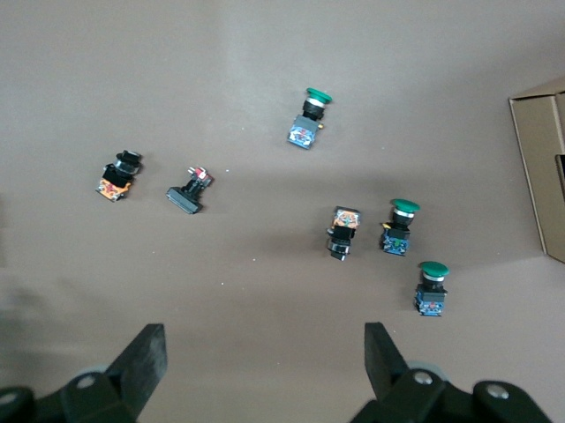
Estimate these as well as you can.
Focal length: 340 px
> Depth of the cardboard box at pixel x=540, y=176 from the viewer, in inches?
Approximately 18.0 inches
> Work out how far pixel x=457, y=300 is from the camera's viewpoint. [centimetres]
Approximately 53.7 centimetres
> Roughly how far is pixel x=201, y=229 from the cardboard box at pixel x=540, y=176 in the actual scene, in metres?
Approximately 0.489 metres
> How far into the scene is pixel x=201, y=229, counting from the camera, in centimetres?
Approximately 53.6 centimetres
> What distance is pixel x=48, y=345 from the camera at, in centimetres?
Approximately 60.0 centimetres
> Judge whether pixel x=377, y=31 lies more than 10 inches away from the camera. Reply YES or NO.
YES
